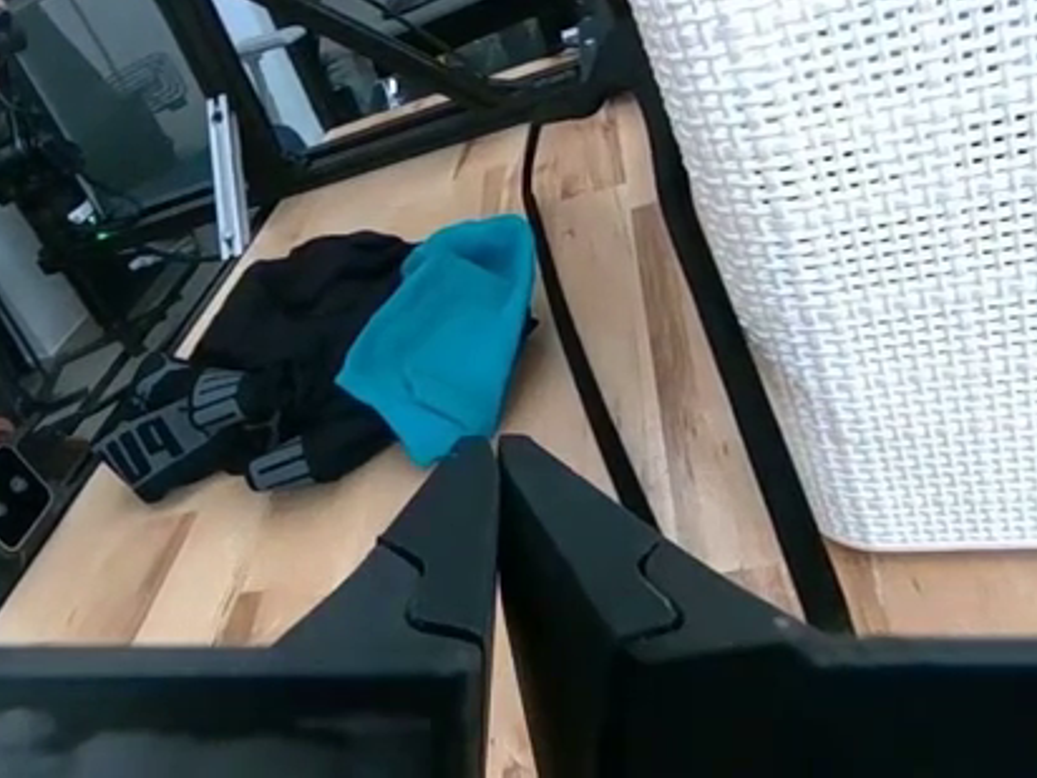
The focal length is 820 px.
Before I do anything, I need to know how wide the cloth at <429, 361> is.
(A) 0.032 m (B) 0.066 m
B
how big is the cloth at <429, 361> lengthwise
(A) 0.039 m (B) 0.120 m (C) 0.068 m
B
